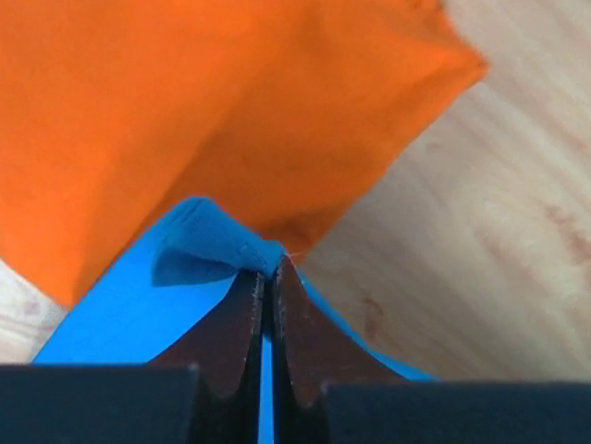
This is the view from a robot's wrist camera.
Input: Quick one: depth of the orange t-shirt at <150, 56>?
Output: I'd say 0.219 m.
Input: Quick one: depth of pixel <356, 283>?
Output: I'd say 0.295 m.
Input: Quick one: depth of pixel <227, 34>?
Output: I'd say 0.224 m.
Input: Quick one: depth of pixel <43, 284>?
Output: I'd say 0.229 m.
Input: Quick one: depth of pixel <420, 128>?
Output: I'd say 0.235 m.
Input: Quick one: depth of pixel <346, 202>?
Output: I'd say 0.247 m.
